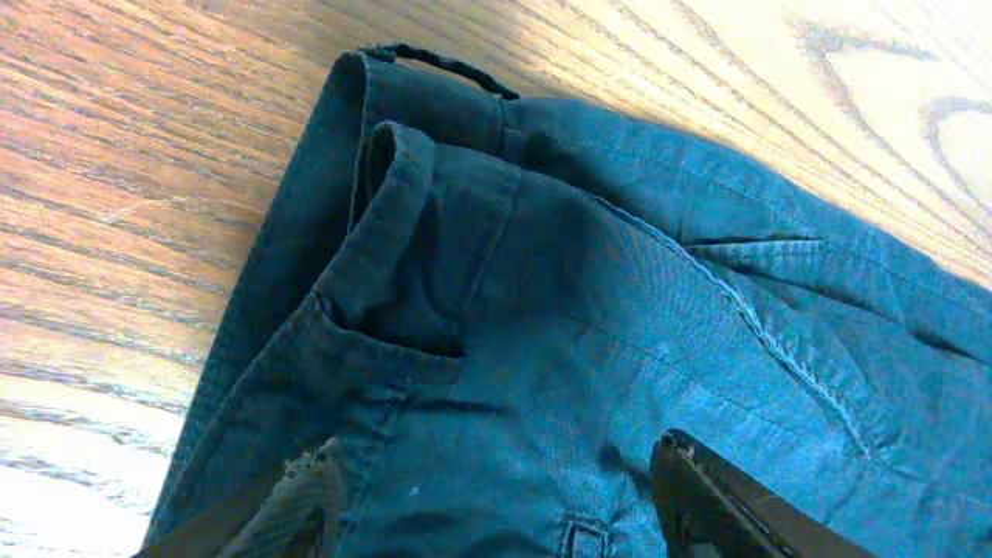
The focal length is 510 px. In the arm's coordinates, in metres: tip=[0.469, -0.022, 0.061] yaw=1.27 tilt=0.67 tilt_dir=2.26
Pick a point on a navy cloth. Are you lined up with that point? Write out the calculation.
Navy cloth: pixel (546, 285)
Going straight down, the gripper lands at: (411, 406)
Error right in the picture ≈ 0.046 m
Error up in the picture ≈ 0.038 m
Picture right, in the arm's axes = (cos(yaw), sin(yaw)) = (cos(1.27), sin(1.27)) = (0.296, 0.955)
Picture up, in the arm's axes = (-sin(yaw), cos(yaw)) = (-0.955, 0.296)
Move = error right · picture right + error up · picture up = 0.046 · (0.296, 0.955) + 0.038 · (-0.955, 0.296) = (-0.023, 0.055) m
New position = tip + move = (0.469, -0.022) + (-0.023, 0.055) = (0.446, 0.033) m
Length of the move = √((-0.023)² + 0.055²) = 0.060 m
Lined up (within 0.02 m)? 0.060 ≥ 0.02, so no
